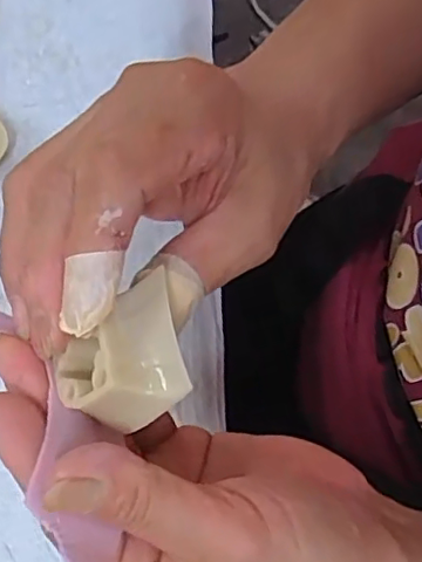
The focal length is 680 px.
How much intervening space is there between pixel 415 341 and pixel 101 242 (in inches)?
6.59

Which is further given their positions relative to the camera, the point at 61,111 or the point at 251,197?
the point at 61,111

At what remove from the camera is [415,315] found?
0.30 metres

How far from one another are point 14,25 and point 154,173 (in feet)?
0.99

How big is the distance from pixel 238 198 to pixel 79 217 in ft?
0.19

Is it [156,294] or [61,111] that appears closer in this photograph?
[156,294]

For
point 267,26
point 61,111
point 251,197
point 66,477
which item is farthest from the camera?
point 267,26

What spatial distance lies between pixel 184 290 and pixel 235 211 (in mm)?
31

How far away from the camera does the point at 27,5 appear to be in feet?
1.46

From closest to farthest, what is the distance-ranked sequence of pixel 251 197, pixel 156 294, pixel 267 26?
pixel 156 294
pixel 251 197
pixel 267 26

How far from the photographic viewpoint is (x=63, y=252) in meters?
0.19

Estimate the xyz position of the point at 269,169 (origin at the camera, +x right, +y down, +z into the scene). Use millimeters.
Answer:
(18, -35, 224)

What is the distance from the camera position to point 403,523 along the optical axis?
0.749 ft

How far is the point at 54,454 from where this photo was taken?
0.19m

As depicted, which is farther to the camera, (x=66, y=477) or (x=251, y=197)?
(x=251, y=197)

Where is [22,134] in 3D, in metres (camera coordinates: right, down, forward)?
(-0.117, -0.090, 0.419)

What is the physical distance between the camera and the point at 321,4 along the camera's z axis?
12.11 inches

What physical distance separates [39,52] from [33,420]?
1.018 feet

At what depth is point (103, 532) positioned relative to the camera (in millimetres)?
185

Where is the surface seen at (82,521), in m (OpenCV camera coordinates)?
(-0.036, 0.068, 0.183)

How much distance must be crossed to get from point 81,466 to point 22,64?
326mm

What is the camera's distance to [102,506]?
181 millimetres

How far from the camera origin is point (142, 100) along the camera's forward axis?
8.08 inches
